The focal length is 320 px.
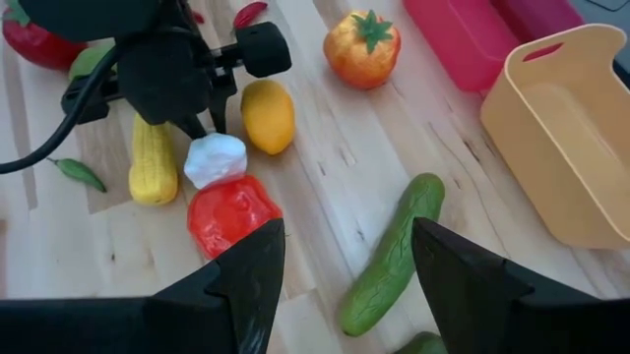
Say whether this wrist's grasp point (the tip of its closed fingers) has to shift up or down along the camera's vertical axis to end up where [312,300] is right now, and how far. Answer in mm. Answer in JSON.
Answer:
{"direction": "down", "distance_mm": 91}

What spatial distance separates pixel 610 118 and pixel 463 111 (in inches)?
5.93

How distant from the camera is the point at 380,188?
32.7cm

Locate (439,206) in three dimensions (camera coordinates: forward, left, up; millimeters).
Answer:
(290, -109, -24)

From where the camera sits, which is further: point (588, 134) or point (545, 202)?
point (588, 134)

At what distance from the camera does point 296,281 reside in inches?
11.48

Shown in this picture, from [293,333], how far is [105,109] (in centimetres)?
24.3

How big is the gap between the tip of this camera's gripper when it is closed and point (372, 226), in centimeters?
21.0

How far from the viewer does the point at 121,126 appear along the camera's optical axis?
0.34 meters

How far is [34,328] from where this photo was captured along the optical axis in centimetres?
3.5

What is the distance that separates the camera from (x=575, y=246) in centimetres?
29.7

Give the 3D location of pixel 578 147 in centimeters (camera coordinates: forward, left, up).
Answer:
(35.1, -28.7, 3.5)

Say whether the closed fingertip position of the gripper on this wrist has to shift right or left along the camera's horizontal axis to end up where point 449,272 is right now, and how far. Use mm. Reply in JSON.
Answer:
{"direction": "right", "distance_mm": 22}

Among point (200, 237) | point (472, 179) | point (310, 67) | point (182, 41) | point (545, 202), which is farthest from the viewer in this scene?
point (310, 67)

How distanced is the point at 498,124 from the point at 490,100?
0.084 ft

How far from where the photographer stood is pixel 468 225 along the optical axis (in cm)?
31.8

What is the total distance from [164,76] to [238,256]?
17.9 centimetres

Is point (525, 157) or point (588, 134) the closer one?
point (525, 157)

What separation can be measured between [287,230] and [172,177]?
11.8 centimetres

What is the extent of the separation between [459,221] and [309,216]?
0.15 metres

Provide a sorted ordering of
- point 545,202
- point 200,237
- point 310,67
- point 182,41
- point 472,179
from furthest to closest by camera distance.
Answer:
point 310,67 > point 472,179 > point 545,202 > point 200,237 > point 182,41

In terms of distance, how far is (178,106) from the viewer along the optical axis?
8.83 inches

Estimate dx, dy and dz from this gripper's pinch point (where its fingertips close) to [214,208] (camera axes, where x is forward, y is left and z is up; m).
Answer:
(0.143, 0.094, -0.005)

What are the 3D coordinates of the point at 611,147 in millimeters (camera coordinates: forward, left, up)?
(346, -320, 36)

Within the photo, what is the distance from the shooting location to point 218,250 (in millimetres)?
246

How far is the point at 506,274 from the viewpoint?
6.6 cm

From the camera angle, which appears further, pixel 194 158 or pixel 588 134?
pixel 588 134
